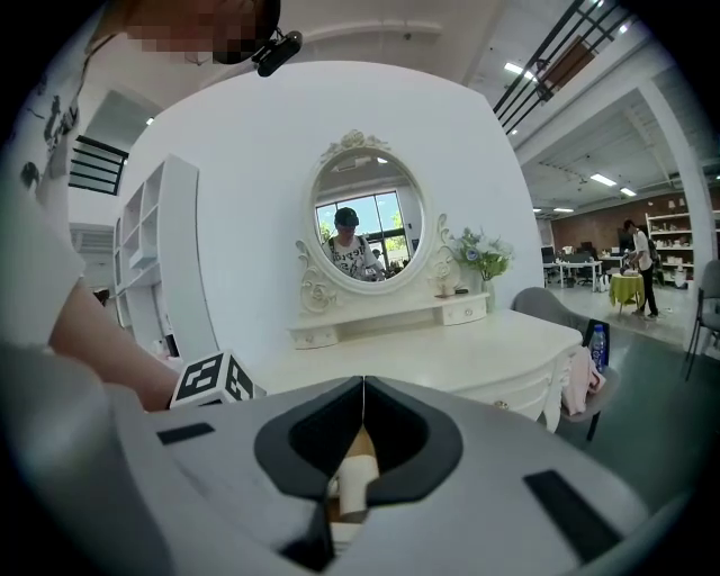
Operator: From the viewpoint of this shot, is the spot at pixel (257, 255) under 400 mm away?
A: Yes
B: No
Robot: B
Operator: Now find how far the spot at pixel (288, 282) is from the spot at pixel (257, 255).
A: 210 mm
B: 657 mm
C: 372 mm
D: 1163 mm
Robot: A
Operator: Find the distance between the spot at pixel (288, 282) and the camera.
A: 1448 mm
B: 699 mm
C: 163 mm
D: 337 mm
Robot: B
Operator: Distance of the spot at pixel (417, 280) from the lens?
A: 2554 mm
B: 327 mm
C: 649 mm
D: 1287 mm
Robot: C
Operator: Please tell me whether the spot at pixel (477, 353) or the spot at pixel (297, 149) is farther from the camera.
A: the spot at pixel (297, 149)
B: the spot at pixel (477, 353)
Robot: A
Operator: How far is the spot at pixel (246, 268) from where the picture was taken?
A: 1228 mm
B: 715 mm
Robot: B
